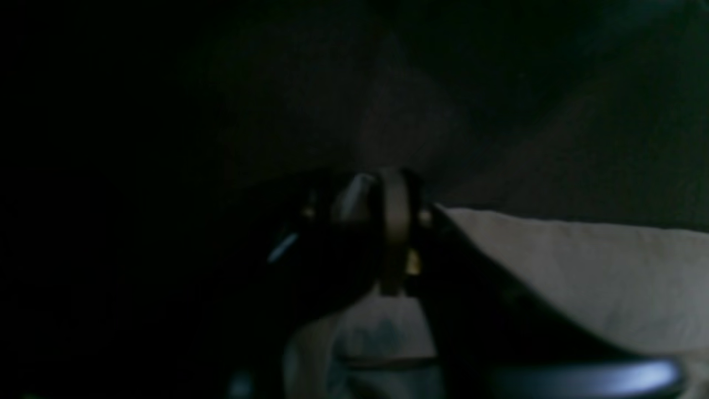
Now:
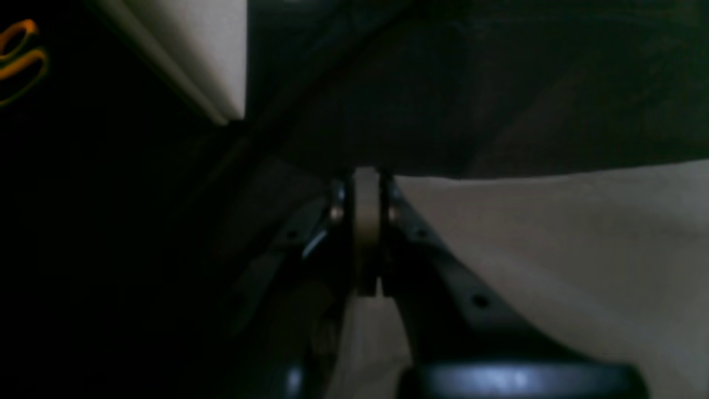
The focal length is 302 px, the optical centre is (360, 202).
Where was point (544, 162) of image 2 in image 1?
[644, 91]
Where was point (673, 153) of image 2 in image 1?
out of view
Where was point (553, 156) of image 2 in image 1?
[655, 87]
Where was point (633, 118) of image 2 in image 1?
out of view
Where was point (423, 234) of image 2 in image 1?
on the gripper
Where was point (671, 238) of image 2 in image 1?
out of view
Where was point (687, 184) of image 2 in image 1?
out of view
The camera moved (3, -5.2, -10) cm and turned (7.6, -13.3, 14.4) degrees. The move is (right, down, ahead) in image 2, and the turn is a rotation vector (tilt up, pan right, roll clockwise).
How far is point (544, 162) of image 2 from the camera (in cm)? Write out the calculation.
Match in image 1: (644, 91)
Lens distortion: small
With the camera's turn undone = (644, 91) rotated by (-7.6, 13.3, -14.4) degrees = (742, 20)
Parallax in x = 742 − 544 = 198 px
Pixels from centre = 742 − 360 = 382 px
Depth = (focal length × move right − pixels from centre × move ahead) / parallax = (302 × 3 − 382 × (-10)) / 198 = (906 − (-3820)) / 198 = 4726 / 198 = 23.9 cm
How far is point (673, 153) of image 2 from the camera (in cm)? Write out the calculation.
Match in image 1: out of view, so can't triangulate
Depth ≈ 24.0 cm
